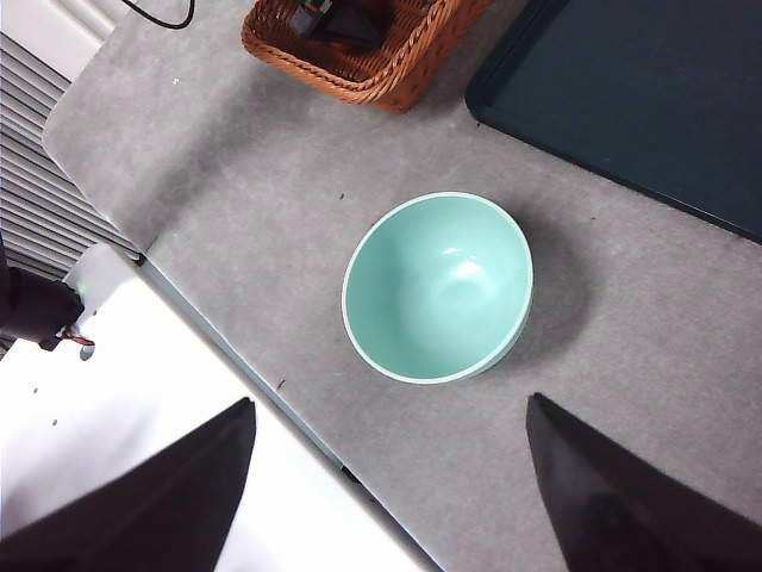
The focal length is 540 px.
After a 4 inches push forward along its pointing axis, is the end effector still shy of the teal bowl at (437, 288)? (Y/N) Y.
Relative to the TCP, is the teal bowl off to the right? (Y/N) Y.
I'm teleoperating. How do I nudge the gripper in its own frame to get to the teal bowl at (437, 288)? Right by 1.3 inches; down by 2.5 inches; forward by 9.4 inches.
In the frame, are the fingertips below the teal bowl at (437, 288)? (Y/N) Y.
